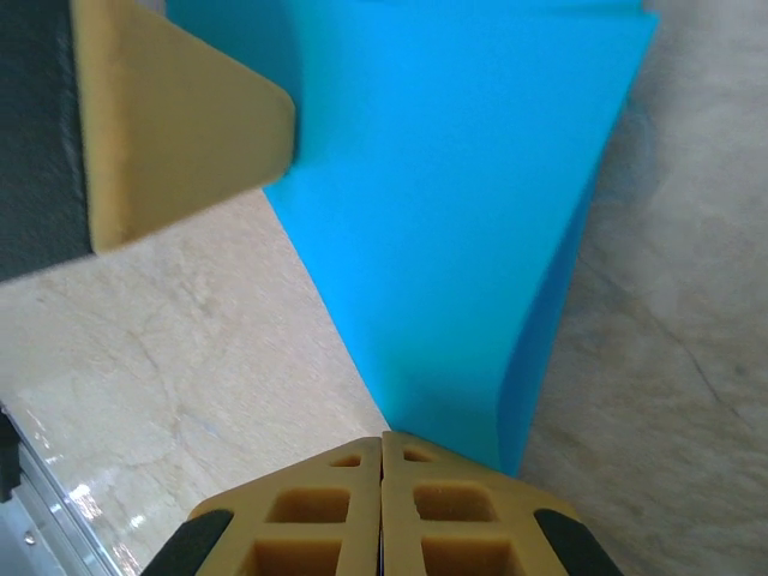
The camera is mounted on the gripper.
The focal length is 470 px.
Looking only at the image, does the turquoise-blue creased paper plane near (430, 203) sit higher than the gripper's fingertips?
Yes.
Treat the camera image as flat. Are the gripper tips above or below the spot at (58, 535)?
In the camera image, the gripper tips are above the spot at (58, 535).
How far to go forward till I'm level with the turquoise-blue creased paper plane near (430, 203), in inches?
The turquoise-blue creased paper plane near (430, 203): 0.3in.
